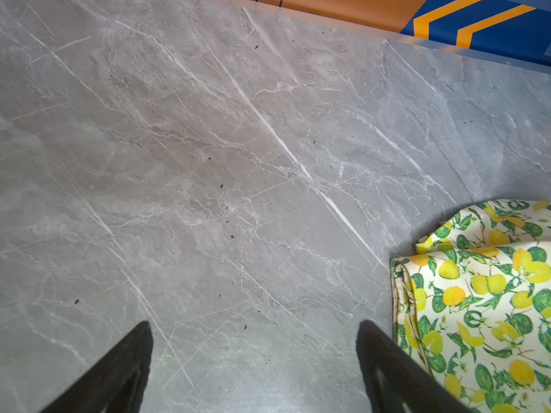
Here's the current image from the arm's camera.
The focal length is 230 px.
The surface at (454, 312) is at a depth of 28.3 cm.
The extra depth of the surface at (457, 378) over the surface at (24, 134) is 6.8 cm.
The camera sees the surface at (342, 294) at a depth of 25.8 cm.
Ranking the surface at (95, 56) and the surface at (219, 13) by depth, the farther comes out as the surface at (219, 13).
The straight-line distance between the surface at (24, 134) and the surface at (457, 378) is 50.5 cm.
